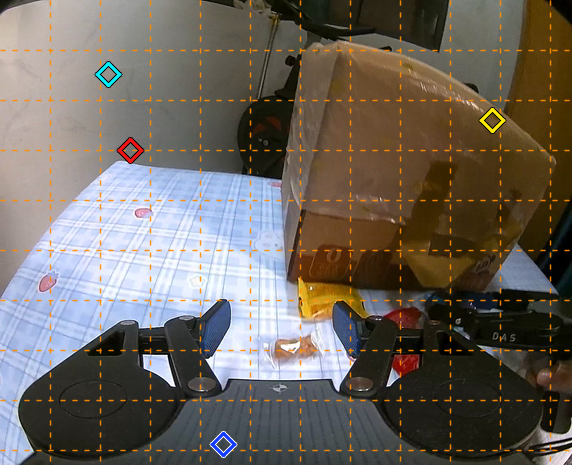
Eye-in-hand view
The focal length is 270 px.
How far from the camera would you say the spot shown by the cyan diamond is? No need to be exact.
60 cm
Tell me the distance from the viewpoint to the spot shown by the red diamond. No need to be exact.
85 cm
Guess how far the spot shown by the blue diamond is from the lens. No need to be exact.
4 cm
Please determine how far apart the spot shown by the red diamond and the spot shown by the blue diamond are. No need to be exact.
108 cm
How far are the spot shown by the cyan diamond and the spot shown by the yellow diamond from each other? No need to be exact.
101 cm
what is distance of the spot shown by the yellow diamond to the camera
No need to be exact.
15 cm
